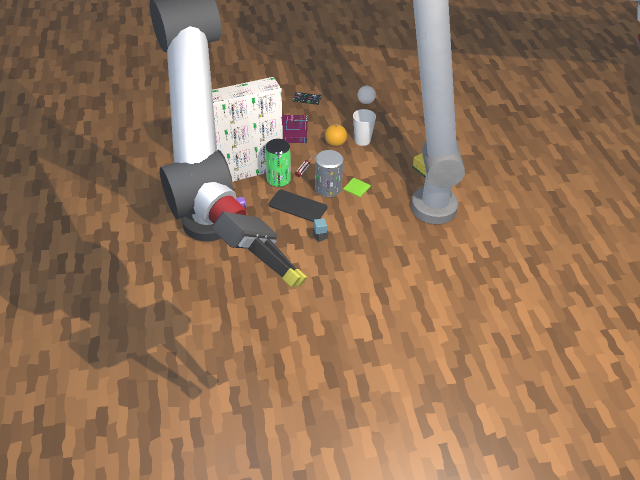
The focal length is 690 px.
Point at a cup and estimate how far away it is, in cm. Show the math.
Location: (363, 126)
Edges: (364, 109), (364, 145)
Span in the image = 145 - 109 = 36 px
Real span ≈ 10.5 cm
Depth = focal length · real span / span in the image = 690 · 10.5 / 36 = 201.2 cm
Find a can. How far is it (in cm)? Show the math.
Location: (328, 173)
Edges: (329, 150), (329, 196)
Span in the image = 196 - 150 = 46 px
Real span ≈ 12.4 cm
Depth = focal length · real span / span in the image = 690 · 12.4 / 46 = 186.0 cm
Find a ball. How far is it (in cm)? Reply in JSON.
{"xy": [366, 94], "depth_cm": 216.0}
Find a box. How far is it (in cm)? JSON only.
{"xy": [247, 124], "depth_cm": 181.4}
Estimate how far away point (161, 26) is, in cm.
133.7
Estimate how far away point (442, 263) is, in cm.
173.0
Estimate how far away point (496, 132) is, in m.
2.113
